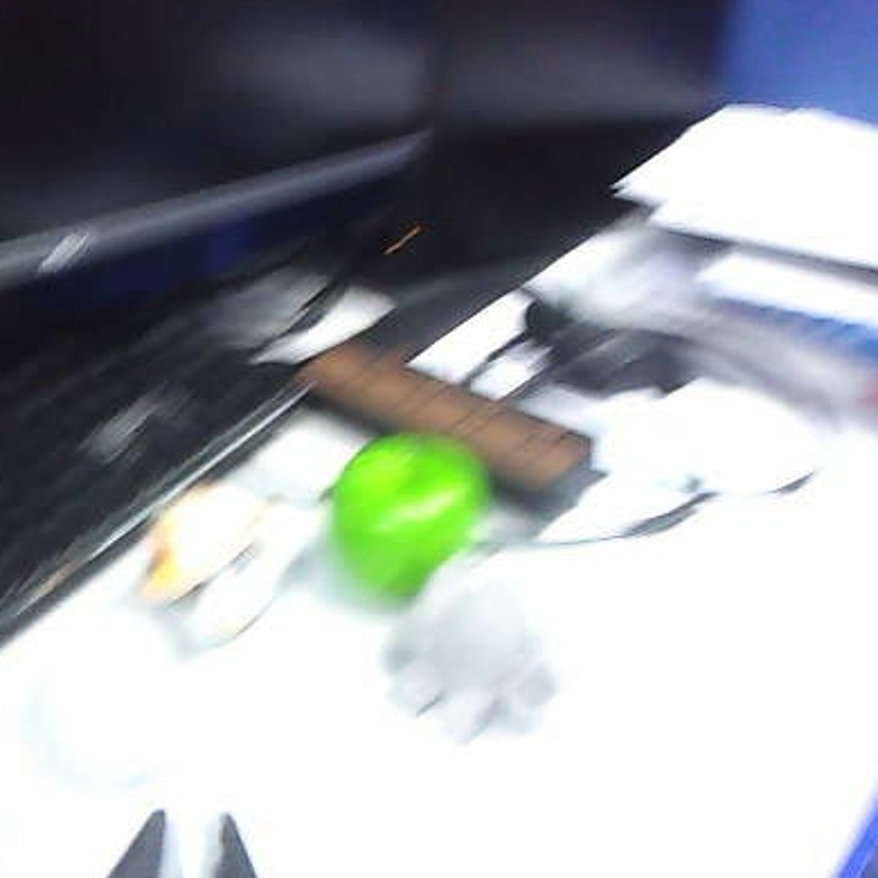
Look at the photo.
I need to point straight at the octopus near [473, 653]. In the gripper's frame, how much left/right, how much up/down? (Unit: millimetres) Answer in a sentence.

Go 86 mm to the right and 227 mm down.

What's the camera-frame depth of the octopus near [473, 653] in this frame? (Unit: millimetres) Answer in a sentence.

It's roughly 447 mm from the lens.

